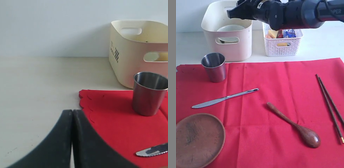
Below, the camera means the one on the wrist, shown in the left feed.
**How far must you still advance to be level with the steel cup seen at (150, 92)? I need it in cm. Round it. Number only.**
21

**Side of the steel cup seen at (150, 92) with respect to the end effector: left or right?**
right

